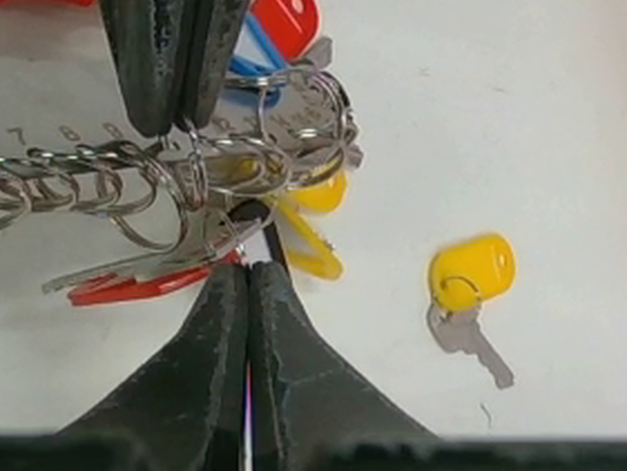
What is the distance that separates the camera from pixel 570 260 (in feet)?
1.195

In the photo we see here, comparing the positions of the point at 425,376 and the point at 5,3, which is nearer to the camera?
the point at 5,3

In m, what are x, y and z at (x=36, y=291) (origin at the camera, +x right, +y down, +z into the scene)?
(-0.066, 0.013, 0.204)

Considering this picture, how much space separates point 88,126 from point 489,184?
0.683 ft

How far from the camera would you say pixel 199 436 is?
0.077m

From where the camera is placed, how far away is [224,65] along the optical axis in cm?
14.1

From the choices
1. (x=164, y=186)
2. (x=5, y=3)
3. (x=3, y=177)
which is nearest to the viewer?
(x=3, y=177)

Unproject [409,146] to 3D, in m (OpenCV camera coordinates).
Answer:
(0.033, -0.031, 0.301)

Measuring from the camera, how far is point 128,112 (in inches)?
5.79

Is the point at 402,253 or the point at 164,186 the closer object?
the point at 164,186

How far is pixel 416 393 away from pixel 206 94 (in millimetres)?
176

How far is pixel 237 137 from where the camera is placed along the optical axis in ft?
0.583

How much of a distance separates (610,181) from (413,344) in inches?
5.90

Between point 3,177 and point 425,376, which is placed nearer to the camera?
point 3,177

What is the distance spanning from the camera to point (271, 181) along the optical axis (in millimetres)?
183

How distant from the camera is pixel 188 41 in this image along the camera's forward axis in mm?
132

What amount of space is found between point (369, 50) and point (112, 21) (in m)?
0.165

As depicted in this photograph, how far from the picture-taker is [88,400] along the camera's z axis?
8.35 inches

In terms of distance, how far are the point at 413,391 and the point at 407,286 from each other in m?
0.034

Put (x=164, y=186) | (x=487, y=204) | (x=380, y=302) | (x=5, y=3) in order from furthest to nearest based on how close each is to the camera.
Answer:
(x=487, y=204) > (x=380, y=302) > (x=5, y=3) > (x=164, y=186)

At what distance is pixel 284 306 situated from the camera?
0.390 feet

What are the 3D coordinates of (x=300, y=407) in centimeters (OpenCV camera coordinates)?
(-0.1, 1.7, 8.6)

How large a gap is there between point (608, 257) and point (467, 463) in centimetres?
37.1
